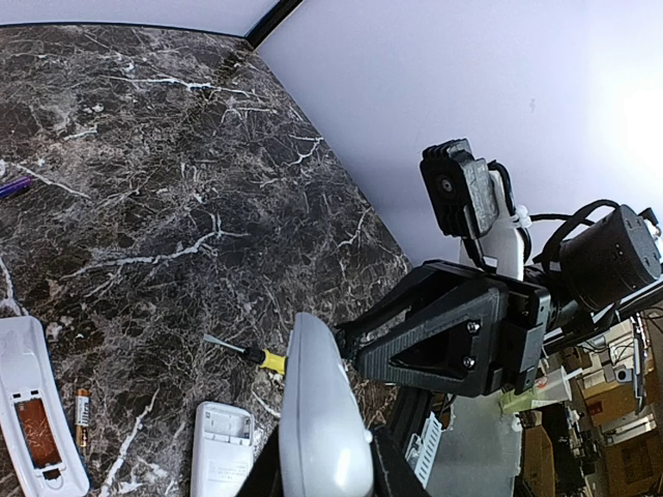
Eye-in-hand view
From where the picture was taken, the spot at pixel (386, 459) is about 0.07 m away.
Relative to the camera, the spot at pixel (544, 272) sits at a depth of 0.22 m.
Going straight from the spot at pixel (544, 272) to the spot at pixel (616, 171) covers 0.56 m.
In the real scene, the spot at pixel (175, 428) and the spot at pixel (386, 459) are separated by 0.25 m, point to point.
